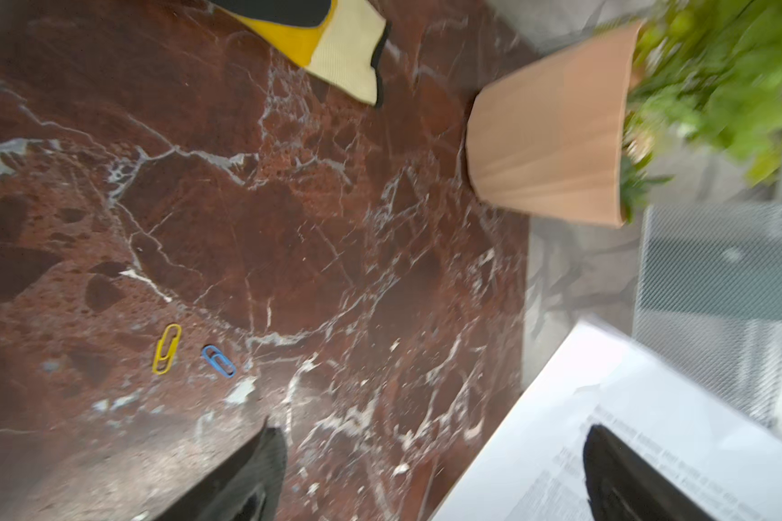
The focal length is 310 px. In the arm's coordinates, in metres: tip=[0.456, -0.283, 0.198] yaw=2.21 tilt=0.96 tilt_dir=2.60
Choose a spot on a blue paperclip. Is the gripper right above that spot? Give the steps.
Blue paperclip: pixel (211, 354)
Spot straight below the gripper: (216, 326)
Gap right in the picture ≈ -0.005 m
Gap up in the picture ≈ -0.018 m
Picture right, in the arm's axes = (cos(yaw), sin(yaw)) = (cos(2.21), sin(2.21)) = (-0.597, 0.803)
Picture up, in the arm's axes = (-sin(yaw), cos(yaw)) = (-0.803, -0.597)
Move = gap right × picture right + gap up × picture up = -0.005 × (-0.597, 0.803) + (-0.018) × (-0.803, -0.597) = (0.017, 0.007) m
Target = tip + move = (0.456, -0.283) + (0.017, 0.007) = (0.473, -0.276) m
Distance to move = √(0.017² + 0.007²) = 0.018 m
Lined up (within 0.02 m)? 0.018 < 0.02, so yes
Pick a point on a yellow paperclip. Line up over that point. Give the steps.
Yellow paperclip: pixel (159, 357)
Spot straight below the gripper: (216, 326)
Gap right in the picture ≈ -0.031 m
Gap up in the picture ≈ -0.011 m
Picture right, in the arm's axes = (cos(yaw), sin(yaw)) = (cos(2.21), sin(2.21)) = (-0.597, 0.803)
Picture up, in the arm's axes = (-sin(yaw), cos(yaw)) = (-0.803, -0.597)
Move = gap right × picture right + gap up × picture up = -0.031 × (-0.597, 0.803) + (-0.011) × (-0.803, -0.597) = (0.027, -0.018) m
Target = tip + move = (0.456, -0.283) + (0.027, -0.018) = (0.483, -0.301) m
Distance to move = √(0.027² + (-0.018)²) = 0.032 m
Lined up to begin with (within 0.02 m)? 0.032 ≥ 0.02, so no
